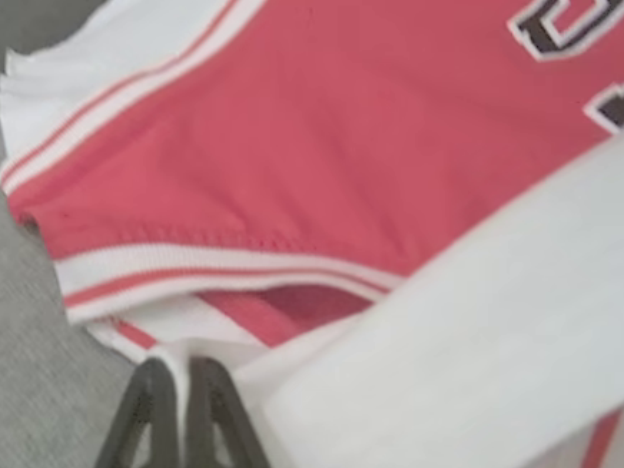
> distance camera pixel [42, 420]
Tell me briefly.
Pixel [42, 420] lies at roughly 0.160 meters from the camera.
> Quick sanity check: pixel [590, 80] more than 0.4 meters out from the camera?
no
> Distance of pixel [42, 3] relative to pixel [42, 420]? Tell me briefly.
The distance separating pixel [42, 420] and pixel [42, 3] is roughly 0.264 meters.
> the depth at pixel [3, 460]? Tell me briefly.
Judging by eye, pixel [3, 460] is 0.155 meters from the camera.
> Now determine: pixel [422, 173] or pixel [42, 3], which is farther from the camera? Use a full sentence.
Comparing how far pixel [422, 173] and pixel [42, 3] are from the camera, the farther is pixel [42, 3].
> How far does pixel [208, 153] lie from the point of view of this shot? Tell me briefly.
The camera sees pixel [208, 153] at a depth of 0.198 meters.
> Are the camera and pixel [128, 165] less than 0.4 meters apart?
yes
